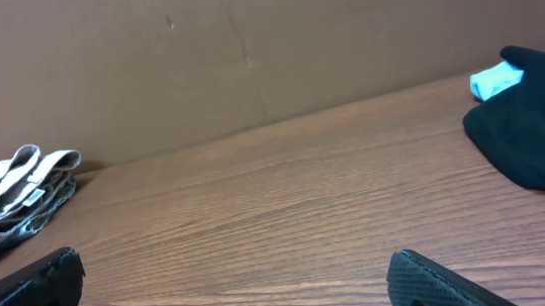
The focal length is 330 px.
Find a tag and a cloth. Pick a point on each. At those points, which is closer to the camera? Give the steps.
Tag: pixel (38, 192), depth ≈ 60.0 cm
Cloth: pixel (496, 78), depth ≈ 44.2 cm
Compare the depths: 44.2 < 60.0
Closer to the camera: cloth
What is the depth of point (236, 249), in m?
0.37
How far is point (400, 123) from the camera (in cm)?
47.7
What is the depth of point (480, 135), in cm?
37.2
